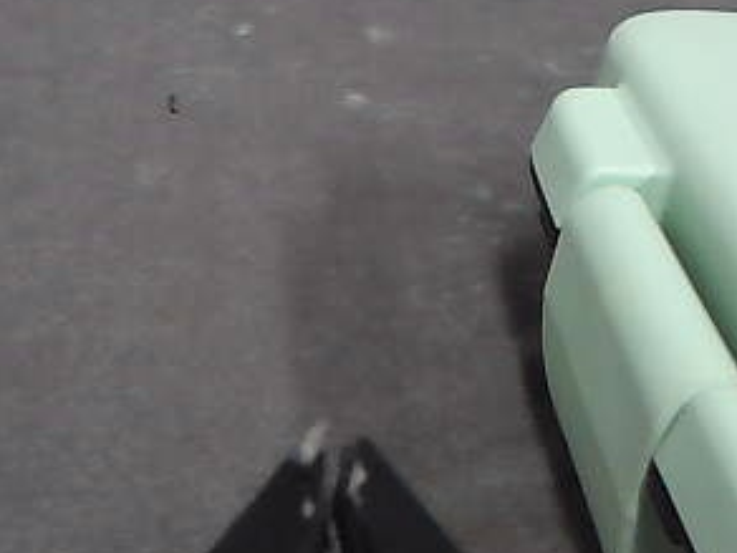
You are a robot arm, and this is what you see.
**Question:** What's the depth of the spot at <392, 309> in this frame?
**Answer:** 13.9 in

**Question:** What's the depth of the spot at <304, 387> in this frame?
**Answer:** 12.6 in

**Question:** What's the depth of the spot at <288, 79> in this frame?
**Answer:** 18.8 in

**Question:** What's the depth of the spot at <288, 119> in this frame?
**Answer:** 17.6 in

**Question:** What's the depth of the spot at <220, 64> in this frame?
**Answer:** 19.1 in

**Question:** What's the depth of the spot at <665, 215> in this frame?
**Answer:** 10.9 in

